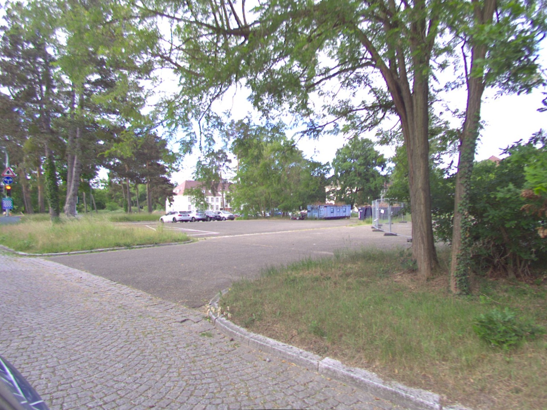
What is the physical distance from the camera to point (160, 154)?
473cm

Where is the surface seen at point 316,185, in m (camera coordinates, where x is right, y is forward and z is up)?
(0.88, 6.95, 0.39)

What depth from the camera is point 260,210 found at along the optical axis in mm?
45501

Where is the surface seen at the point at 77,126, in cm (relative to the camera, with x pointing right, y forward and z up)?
(-1529, 2689, 600)

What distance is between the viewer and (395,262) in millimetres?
7796

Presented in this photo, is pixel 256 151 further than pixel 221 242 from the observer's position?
No

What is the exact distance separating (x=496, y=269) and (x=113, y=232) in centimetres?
1500

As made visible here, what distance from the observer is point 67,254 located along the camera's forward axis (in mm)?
12740

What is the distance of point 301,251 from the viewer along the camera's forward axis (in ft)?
41.7

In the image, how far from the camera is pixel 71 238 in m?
14.3

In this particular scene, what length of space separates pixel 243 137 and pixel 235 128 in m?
0.78

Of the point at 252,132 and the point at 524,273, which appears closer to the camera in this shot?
the point at 252,132

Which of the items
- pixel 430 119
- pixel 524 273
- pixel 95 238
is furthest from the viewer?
pixel 95 238

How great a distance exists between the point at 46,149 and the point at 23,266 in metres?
24.1

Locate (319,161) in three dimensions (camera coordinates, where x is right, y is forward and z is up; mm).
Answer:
(948, 7027, 881)

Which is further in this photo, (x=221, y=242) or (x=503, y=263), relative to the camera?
(x=221, y=242)

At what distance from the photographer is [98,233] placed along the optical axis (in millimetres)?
15608

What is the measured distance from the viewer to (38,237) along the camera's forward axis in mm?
13963

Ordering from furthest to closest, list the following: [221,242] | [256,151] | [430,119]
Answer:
[221,242], [430,119], [256,151]

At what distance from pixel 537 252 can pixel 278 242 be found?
1093 centimetres

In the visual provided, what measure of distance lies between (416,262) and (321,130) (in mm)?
3186

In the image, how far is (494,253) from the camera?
5.72 meters

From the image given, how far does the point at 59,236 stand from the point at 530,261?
17.9 meters
